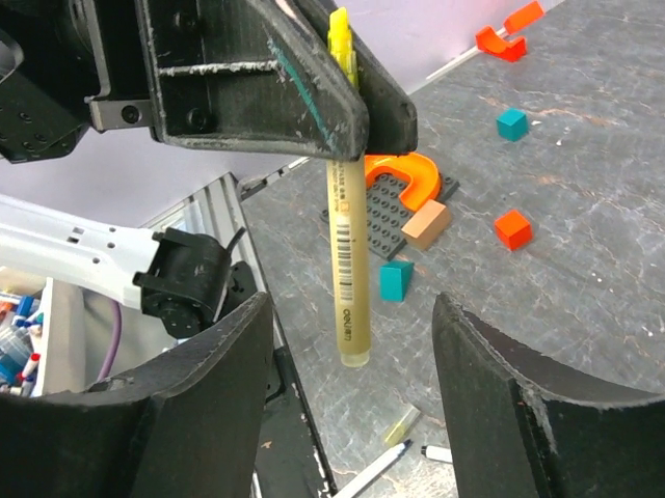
1. Follow the gripper's pointing line: does it get within 50 mm of the yellow pen at (347, 249)?
Yes.
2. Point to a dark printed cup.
Dark printed cup not visible.
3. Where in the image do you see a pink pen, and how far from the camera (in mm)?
Pink pen not visible.
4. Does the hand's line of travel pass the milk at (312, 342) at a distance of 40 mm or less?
No milk in view.
